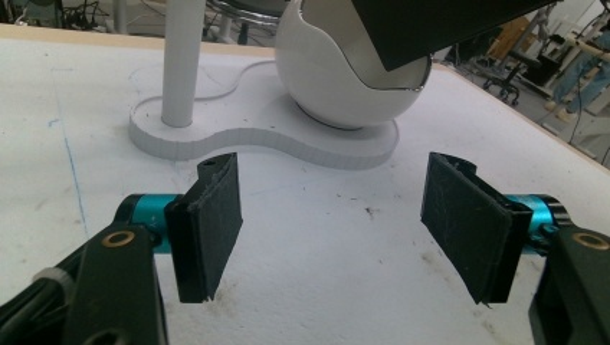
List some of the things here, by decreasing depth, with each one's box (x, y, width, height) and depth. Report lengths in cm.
1. office chair: [482, 50, 59, 56]; 349.4 cm
2. white wavy base: [129, 65, 271, 105]; 26.1 cm
3. white rounded device: [276, 0, 156, 129]; 22.3 cm
4. white cylindrical post: [161, 0, 45, 128]; 17.2 cm

